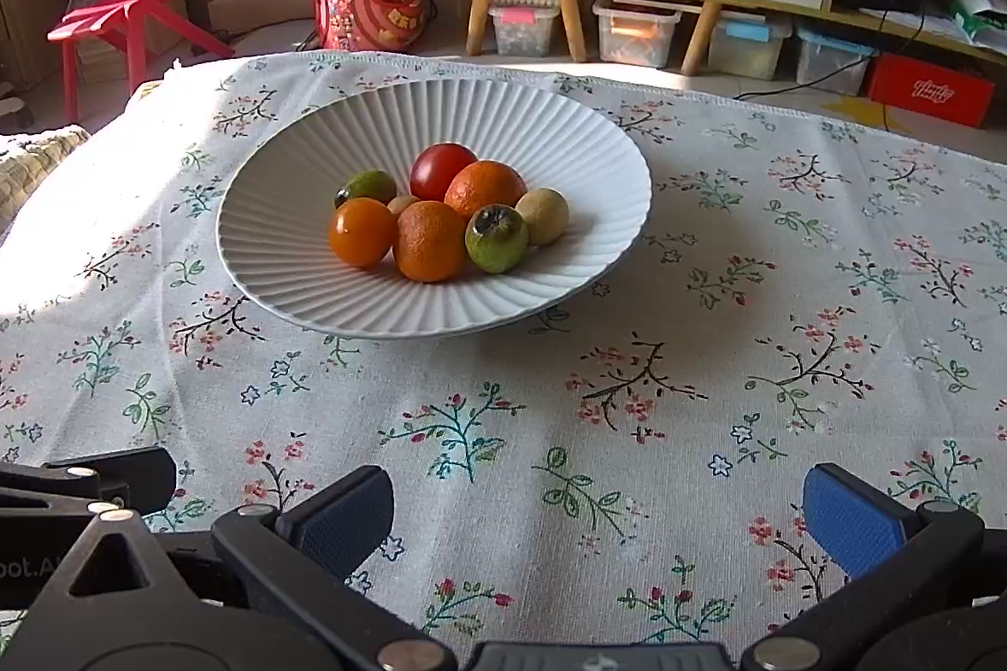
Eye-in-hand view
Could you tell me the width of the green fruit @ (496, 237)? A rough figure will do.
26 mm
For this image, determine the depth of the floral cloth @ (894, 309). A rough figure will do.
308 mm
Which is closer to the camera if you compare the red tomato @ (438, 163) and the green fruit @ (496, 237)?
the green fruit
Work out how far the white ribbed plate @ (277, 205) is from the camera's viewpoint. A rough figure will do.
288 mm
